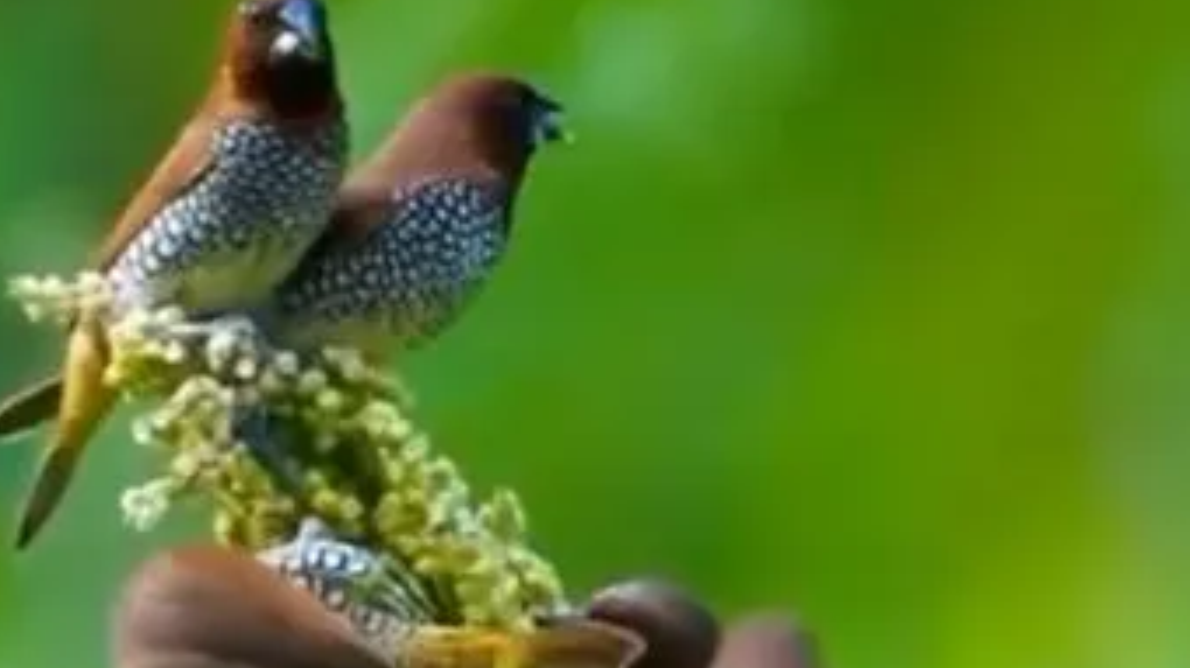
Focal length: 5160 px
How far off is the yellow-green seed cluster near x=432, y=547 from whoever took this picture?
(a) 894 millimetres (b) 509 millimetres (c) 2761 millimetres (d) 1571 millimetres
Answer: (a)
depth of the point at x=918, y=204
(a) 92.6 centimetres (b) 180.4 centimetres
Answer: (a)
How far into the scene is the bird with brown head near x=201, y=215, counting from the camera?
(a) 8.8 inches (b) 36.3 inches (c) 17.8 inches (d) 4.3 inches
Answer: (b)
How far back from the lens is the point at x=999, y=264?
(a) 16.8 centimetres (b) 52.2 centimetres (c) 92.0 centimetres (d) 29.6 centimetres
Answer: (c)
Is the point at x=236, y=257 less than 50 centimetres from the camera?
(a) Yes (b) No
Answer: (b)
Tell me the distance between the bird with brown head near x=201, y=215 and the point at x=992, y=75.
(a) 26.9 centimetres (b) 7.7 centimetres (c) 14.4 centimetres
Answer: (c)
